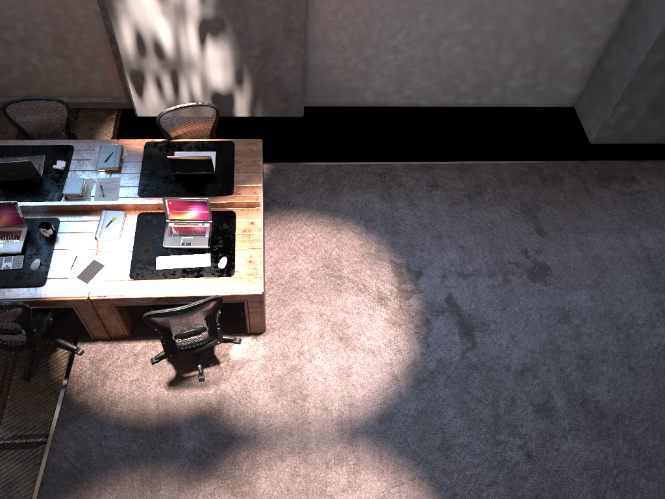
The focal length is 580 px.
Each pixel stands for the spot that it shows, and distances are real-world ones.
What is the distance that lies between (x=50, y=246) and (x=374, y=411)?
3046 millimetres

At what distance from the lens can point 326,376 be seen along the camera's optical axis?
5081 millimetres

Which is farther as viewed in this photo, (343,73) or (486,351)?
(343,73)

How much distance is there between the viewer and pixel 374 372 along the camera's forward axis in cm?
513

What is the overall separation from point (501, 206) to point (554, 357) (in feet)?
5.82

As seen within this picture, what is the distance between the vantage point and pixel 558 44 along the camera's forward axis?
21.5ft

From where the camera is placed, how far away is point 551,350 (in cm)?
538

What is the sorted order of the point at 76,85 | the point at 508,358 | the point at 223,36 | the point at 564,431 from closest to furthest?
1. the point at 564,431
2. the point at 508,358
3. the point at 223,36
4. the point at 76,85

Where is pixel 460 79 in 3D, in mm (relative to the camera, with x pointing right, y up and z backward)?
(1528, 2024, -6862)

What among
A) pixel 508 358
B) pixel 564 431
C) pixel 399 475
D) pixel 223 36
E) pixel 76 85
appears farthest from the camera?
pixel 76 85

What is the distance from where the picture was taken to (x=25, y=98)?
5.26 meters

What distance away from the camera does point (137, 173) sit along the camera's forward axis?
17.3ft

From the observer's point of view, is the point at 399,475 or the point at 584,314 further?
the point at 584,314

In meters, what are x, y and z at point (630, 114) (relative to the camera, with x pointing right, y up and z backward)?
(3.45, 1.56, -6.65)

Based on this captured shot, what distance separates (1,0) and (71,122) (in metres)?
1.40

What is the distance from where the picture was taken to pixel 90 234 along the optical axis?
4.87 m

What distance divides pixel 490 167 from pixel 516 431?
10.0ft

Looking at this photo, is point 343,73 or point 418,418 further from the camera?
point 343,73

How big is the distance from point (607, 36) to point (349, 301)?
167 inches

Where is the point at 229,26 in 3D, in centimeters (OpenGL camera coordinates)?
(-102, 220, -569)

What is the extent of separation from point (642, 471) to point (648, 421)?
1.53ft

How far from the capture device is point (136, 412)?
4788 mm

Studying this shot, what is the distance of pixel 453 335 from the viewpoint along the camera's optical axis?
5.40 meters
